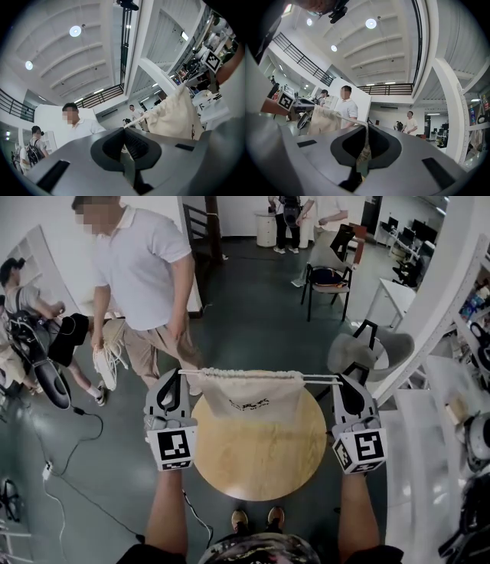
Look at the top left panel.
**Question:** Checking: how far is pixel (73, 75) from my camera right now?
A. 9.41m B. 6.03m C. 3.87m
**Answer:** C.

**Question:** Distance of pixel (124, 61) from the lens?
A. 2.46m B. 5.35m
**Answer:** A.

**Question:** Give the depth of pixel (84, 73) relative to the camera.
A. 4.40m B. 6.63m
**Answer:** A.

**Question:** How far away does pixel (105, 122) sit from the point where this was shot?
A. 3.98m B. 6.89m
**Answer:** A.

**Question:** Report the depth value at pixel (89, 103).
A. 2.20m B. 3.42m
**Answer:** B.

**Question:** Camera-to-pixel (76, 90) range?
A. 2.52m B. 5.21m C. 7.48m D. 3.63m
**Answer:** B.

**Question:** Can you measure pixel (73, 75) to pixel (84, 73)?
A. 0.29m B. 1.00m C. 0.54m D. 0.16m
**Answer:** B.

